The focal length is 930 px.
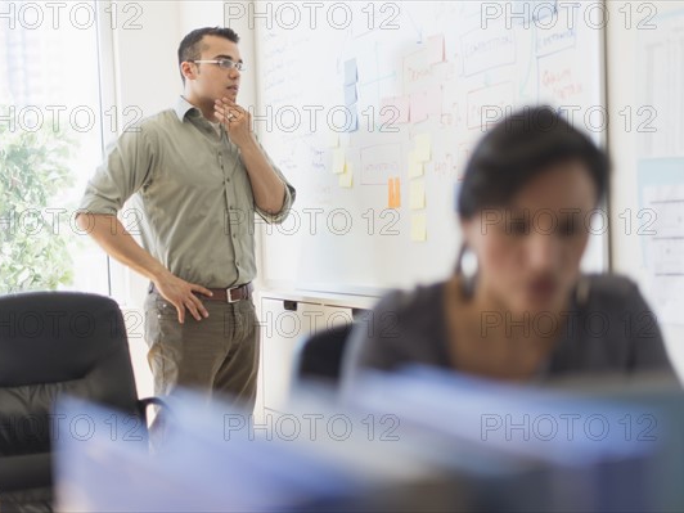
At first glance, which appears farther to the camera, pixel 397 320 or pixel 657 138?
pixel 657 138

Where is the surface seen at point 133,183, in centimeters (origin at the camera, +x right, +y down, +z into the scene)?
(-66, -23, 295)

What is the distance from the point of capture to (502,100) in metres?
2.52

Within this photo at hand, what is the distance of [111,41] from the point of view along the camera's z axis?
409 cm

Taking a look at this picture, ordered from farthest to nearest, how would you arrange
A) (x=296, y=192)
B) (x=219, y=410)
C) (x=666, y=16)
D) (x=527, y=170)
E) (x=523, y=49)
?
1. (x=296, y=192)
2. (x=523, y=49)
3. (x=666, y=16)
4. (x=527, y=170)
5. (x=219, y=410)

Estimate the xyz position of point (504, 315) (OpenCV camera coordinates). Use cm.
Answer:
(8, 3, 46)

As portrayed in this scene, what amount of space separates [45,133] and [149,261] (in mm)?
1436

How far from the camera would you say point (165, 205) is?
2.98m

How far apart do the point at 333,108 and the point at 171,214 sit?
735 millimetres

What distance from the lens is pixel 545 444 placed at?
0.37 metres

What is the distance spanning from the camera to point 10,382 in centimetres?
227

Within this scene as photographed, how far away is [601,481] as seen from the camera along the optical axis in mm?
369

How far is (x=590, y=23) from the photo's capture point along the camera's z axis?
2.19 meters

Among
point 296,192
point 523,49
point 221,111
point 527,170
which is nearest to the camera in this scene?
point 527,170

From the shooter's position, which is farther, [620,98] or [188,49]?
[188,49]

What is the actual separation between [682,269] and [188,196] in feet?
5.18

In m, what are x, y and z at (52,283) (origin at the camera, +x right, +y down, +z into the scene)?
(-1.25, 0.12, 4.03)

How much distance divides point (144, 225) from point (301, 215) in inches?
27.8

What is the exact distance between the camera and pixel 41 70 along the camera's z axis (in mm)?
4026

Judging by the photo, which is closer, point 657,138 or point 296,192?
point 657,138

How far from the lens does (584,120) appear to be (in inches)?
87.4

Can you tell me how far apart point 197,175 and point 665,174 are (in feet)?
4.92

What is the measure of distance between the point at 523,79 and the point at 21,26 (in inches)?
96.6
